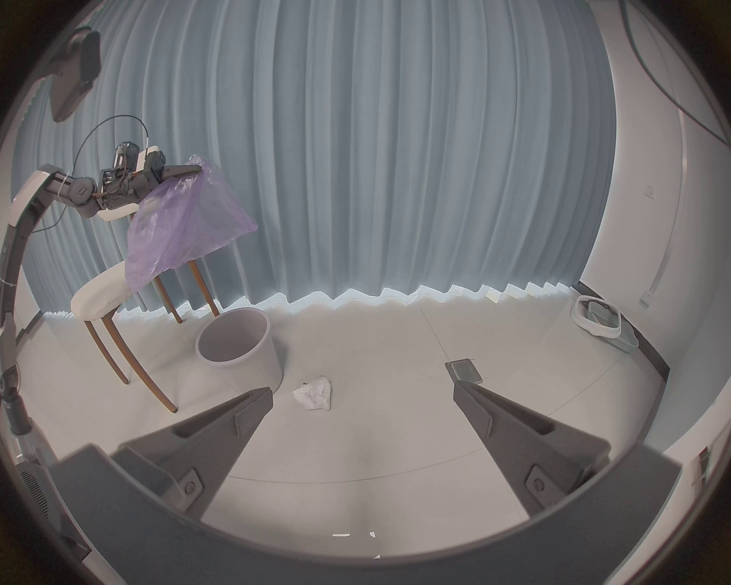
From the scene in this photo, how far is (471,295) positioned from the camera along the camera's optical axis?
1.054m

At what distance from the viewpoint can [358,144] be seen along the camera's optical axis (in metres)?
0.653

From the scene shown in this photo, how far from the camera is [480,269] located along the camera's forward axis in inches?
37.88

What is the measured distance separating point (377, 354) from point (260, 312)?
44.1 cm

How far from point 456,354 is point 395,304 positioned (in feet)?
1.273

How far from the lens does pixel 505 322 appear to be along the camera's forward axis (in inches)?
33.61

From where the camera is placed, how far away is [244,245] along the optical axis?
759 millimetres

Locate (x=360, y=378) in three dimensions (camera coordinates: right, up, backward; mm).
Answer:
(-11, -290, -642)

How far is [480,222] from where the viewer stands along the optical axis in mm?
828

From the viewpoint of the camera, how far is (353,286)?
1017 millimetres

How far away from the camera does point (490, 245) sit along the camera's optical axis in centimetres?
87.4

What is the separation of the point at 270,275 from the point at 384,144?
77.2 centimetres

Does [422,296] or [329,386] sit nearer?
[329,386]

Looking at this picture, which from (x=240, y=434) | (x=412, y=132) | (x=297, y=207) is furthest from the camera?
(x=297, y=207)

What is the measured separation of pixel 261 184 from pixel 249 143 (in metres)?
0.177

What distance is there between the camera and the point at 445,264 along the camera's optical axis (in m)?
0.951

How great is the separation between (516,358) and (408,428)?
1.814ft

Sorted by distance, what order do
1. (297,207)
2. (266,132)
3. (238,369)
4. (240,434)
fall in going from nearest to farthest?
(240,434) < (238,369) < (266,132) < (297,207)

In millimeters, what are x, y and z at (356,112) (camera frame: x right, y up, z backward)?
(-29, 679, -577)

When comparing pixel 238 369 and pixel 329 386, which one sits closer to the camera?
pixel 238 369

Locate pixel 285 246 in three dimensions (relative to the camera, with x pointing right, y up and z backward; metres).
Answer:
(-0.328, 0.197, -0.782)

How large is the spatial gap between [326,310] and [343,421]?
0.542m
